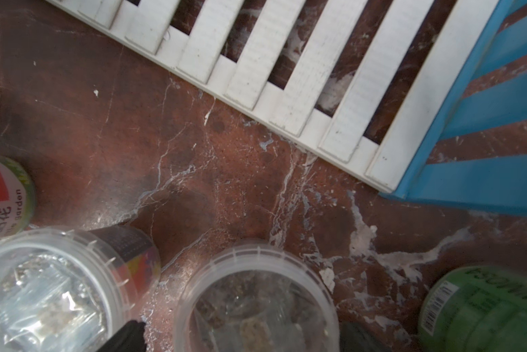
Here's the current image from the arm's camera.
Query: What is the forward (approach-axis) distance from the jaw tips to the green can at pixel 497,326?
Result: about 1.4 centimetres
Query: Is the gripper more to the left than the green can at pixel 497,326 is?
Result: yes
